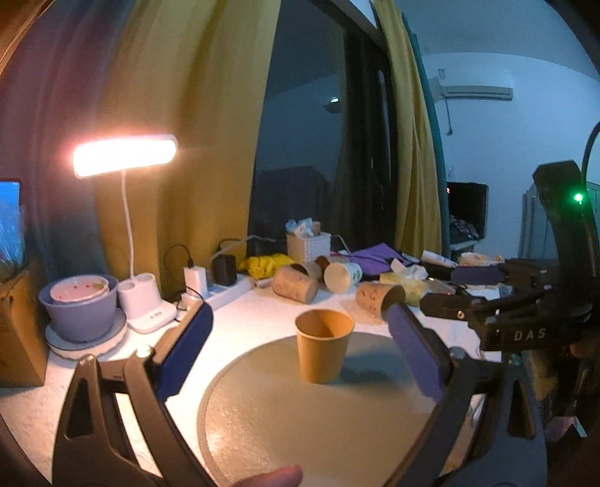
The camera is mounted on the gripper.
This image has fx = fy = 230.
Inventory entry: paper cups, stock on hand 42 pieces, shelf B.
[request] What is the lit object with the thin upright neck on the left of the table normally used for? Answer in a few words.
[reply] Lighting up the table
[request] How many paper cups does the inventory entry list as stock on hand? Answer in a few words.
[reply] 42 pieces
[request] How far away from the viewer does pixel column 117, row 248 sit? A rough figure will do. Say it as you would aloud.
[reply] Thirty-four centimetres
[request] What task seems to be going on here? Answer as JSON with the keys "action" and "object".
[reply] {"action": "pick up", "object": "paper cup"}
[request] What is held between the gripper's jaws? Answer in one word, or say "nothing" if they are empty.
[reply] Nothing
